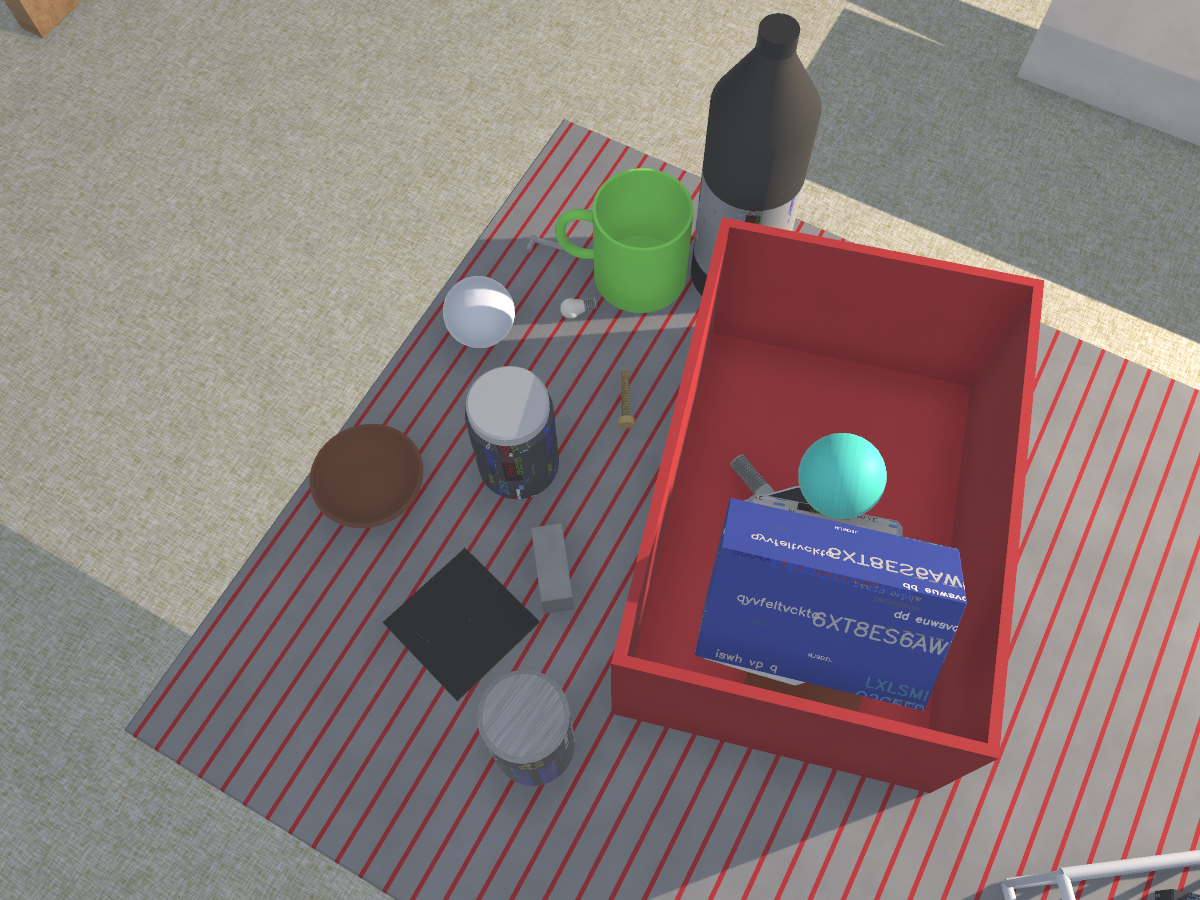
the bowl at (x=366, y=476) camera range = 98.0 cm
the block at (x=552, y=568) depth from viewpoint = 90.8 cm
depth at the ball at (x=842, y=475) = 81.2 cm
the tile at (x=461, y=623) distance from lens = 92.3 cm
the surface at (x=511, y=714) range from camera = 77.3 cm
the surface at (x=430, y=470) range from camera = 98.6 cm
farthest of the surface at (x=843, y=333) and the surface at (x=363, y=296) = The surface at (x=363, y=296)
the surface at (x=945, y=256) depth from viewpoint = 185.0 cm
